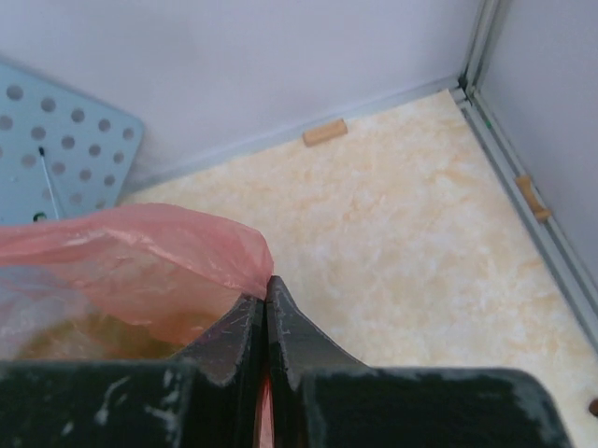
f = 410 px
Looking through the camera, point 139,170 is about 0.728 meters away.
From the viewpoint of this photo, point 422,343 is 0.571 meters away.
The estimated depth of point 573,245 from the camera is 0.614 meters.
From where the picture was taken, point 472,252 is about 0.608 meters away.
